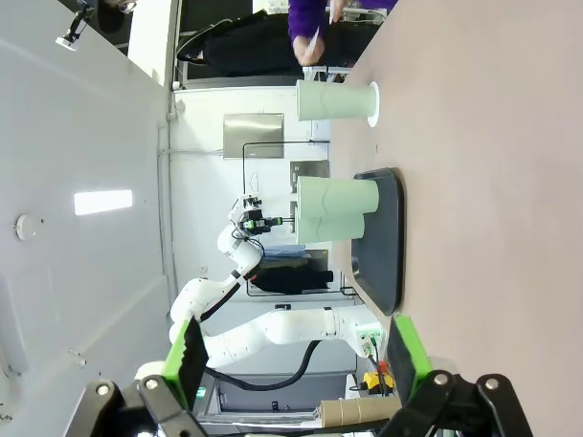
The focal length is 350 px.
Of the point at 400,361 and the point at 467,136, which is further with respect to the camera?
the point at 467,136

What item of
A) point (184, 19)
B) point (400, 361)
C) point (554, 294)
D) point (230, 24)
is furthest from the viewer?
point (184, 19)

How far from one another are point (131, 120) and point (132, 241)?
1258mm

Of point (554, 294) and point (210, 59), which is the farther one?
point (210, 59)

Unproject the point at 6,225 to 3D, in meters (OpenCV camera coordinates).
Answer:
(-1.621, 0.025, 1.499)

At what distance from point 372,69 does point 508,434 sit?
72.4cm

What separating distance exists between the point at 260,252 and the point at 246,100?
3414mm

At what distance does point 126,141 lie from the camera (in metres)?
3.13

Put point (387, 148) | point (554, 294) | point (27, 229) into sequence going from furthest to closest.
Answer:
point (27, 229)
point (387, 148)
point (554, 294)

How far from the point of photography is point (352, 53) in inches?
90.09

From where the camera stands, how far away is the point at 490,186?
299 mm

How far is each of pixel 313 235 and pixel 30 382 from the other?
2069mm

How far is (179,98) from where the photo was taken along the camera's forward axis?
4.25 m

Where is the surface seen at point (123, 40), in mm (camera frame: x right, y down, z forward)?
(-2025, -2171, 3490)

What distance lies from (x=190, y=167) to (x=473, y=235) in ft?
14.16

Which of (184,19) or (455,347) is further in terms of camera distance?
(184,19)

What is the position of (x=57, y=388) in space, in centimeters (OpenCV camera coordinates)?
(-162.2, 116.6, 180.8)

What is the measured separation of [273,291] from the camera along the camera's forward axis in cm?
443.3

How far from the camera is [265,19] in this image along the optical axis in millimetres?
2131

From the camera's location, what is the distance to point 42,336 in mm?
1760

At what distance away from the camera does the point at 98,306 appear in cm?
257.6

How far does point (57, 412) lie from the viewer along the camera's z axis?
1743 mm

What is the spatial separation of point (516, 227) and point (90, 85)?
296.1 cm
